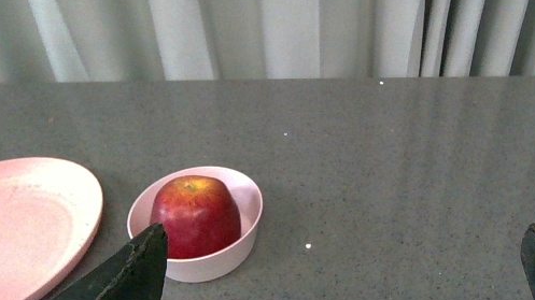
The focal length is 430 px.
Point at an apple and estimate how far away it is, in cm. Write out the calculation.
Location: (195, 206)
Edges: (174, 178), (213, 252)
Size in pixels = sqrt((213 - 174)^2 + (252 - 178)^2) = 84 px
Real size: about 7.3 cm
Depth = focal length * real size / size in pixels = 430 * 7.3 / 84 = 37.4 cm
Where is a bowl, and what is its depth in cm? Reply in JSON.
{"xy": [207, 268], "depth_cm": 35.4}
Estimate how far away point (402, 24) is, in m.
0.670
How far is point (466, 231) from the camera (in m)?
0.424
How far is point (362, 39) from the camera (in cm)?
71.7
